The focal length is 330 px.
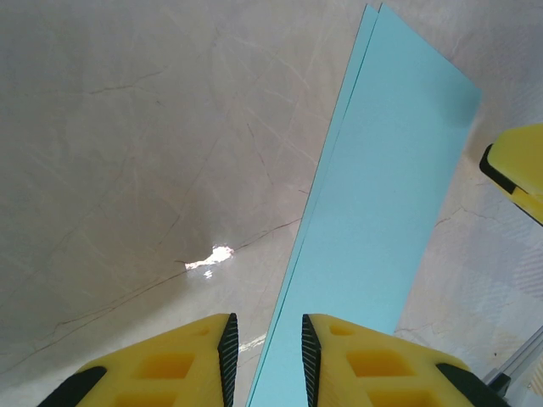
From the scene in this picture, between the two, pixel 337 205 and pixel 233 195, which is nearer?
pixel 233 195

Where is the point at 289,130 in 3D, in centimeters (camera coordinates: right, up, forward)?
(0.7, 2.3, 10.5)

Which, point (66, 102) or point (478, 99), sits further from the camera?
point (478, 99)

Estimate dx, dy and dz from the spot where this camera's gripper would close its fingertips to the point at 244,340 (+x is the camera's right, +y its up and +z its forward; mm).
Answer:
(-9, -15, 30)

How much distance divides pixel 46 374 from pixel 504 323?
0.421 m

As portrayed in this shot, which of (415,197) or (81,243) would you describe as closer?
(81,243)

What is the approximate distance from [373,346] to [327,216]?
0.212ft

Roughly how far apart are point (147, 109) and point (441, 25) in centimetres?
12.4

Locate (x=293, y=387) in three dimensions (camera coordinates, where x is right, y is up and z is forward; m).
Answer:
(0.013, -0.085, 0.153)

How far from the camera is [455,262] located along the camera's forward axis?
219mm

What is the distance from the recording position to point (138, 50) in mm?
73

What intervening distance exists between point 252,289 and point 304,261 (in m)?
0.024

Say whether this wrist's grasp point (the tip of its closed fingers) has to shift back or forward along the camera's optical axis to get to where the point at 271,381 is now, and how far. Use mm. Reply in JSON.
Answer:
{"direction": "forward", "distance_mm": 48}

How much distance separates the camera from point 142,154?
0.081 m

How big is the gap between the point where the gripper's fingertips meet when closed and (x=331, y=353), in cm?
2.9

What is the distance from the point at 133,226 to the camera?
8.5 cm

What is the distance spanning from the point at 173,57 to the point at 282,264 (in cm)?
7.7

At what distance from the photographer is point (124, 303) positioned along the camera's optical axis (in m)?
0.090

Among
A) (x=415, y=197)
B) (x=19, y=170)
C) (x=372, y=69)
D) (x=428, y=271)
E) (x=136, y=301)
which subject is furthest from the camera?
(x=428, y=271)

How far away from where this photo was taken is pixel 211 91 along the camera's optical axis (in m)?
0.086

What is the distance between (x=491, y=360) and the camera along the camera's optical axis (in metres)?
0.374

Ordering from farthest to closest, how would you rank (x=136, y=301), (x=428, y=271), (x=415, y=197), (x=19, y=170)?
(x=428, y=271)
(x=415, y=197)
(x=136, y=301)
(x=19, y=170)

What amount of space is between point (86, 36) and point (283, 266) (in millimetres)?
91

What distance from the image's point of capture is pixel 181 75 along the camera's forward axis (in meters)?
0.081

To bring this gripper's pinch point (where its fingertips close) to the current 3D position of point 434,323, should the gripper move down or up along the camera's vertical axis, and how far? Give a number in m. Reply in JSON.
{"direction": "down", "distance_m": 0.049}

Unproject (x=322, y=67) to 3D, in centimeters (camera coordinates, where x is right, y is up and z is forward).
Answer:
(1.8, 4.3, 10.5)

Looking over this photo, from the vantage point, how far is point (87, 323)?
8.6 cm
